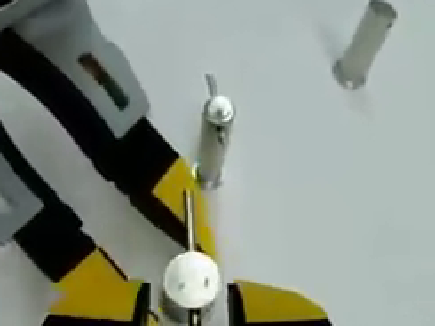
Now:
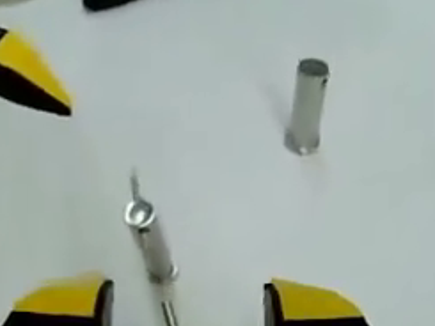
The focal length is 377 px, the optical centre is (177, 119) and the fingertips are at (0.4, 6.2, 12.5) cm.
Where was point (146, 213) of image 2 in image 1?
[225, 112]
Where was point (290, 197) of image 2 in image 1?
[332, 126]
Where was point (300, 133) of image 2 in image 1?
[350, 68]
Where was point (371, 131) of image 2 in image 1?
[411, 84]
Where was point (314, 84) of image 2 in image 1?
[380, 25]
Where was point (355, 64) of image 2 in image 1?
[408, 17]
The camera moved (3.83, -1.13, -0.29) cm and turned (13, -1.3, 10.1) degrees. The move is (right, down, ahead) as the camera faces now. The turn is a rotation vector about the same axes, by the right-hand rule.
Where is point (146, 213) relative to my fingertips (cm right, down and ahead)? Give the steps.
Match in image 1: (225, 112)
Lens distortion: small
Corrected for the turn = (225, 112) rotated by (-13, 1.3, -10.1) degrees = (240, 189)
Disparity in x = 240 − 146 = 94 px
Pixels from centre = 240 − 177 = 63 px
Depth = (focal length × move right − pixels from centre × move ahead) / disparity = (377 × 3.83 − 63 × (-0.29)) / 94 = (1443.91 − (-18.27)) / 94 = 1462.18 / 94 = 15.6 cm
Right of the camera = (x − centre x) × depth / focal length = (146 − 177) × 15.6 / 377 = -1.3 cm
Down from the camera = (y − centre y) × depth / focal length = (213 − 119) × 15.6 / 377 = 3.9 cm
Offset = (right, down, depth) − fingertips = (-1.3, 3.9, 15.6) − (0.4, 6.2, 12.5) = (-1.7, -2.3, 3.1) cm
If I closed now, would that point be between the fingertips? no
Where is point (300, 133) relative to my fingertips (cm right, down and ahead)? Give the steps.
Match in image 1: (350, 68)
Lens distortion: too large to triangulate
Depth ≈ 23.8 cm
Right of the camera ≈ 8.1 cm
Down from the camera ≈ 1.0 cm
Offset = (right, down, depth) − fingertips = (8.1, 1.0, 23.8) − (0.4, 6.2, 12.5) = (7.7, -5.2, 11.3) cm
If I closed now, would that point be between the fingertips? no
